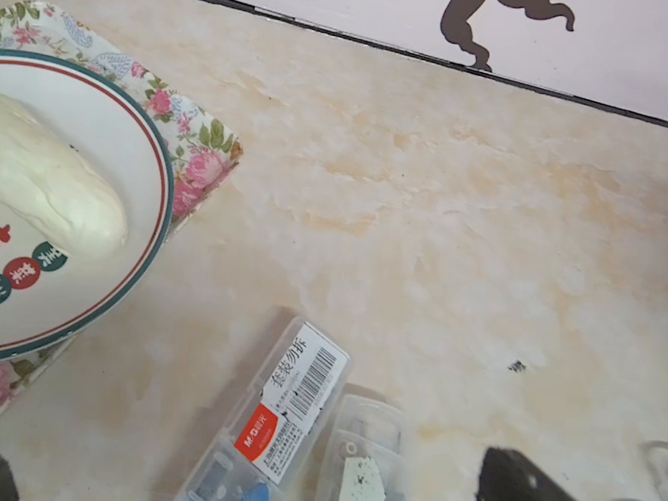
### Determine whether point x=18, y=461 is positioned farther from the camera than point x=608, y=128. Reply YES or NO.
NO

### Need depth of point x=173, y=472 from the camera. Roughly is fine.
around 0.24 m

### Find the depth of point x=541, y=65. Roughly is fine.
around 0.57 m

